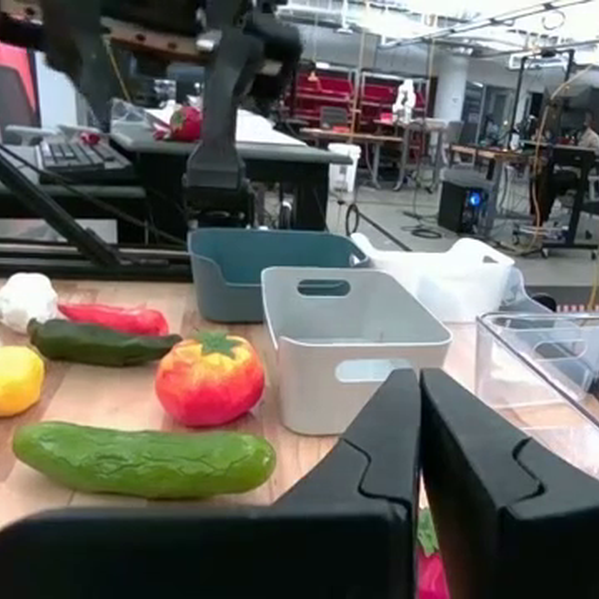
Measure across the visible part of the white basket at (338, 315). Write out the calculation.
Physical span ≈ 12.8 cm
Opposite edges: (277, 351), (446, 351)
Apparent span = 446 − 277 = 169 px
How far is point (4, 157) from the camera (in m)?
0.665
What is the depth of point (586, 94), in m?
4.254
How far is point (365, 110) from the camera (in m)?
4.937
